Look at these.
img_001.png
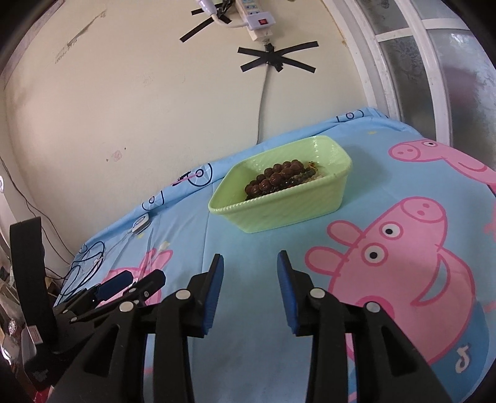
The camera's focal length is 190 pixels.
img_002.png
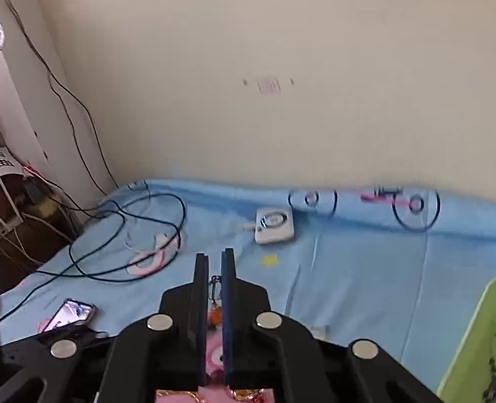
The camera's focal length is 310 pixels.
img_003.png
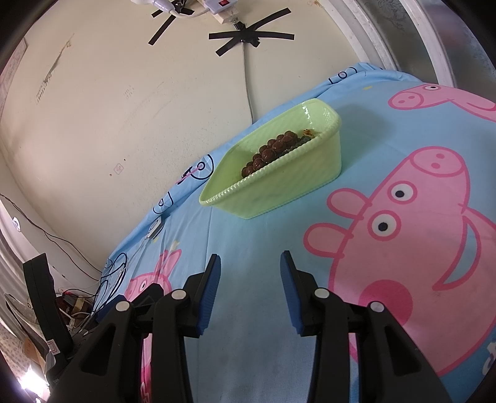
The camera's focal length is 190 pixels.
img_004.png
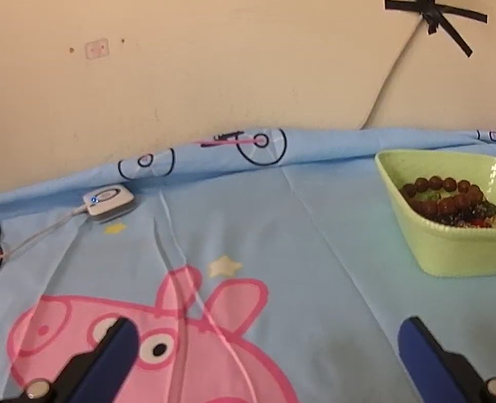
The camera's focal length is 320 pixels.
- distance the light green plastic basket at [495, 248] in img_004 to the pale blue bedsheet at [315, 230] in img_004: 16 centimetres
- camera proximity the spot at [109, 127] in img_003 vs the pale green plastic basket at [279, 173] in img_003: the pale green plastic basket at [279, 173] in img_003
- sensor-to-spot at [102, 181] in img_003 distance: 47 centimetres
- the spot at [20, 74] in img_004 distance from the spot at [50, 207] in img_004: 21 centimetres
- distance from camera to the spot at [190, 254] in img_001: 26 centimetres
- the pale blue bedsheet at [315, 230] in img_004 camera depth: 29 centimetres
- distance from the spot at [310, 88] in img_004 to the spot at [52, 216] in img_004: 40 centimetres
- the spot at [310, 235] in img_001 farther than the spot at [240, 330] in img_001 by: 6 centimetres
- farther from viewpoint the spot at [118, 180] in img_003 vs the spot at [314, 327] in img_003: the spot at [118, 180] in img_003
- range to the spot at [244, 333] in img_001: 13 centimetres
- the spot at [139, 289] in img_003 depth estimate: 30 centimetres
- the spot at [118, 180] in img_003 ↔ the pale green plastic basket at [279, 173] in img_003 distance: 53 centimetres
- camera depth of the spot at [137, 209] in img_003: 54 centimetres
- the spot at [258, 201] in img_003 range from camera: 19 centimetres
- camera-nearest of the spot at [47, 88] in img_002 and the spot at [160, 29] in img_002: the spot at [160, 29] in img_002
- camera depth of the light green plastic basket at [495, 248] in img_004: 18 centimetres
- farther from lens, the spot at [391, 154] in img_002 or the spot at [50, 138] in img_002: the spot at [50, 138] in img_002
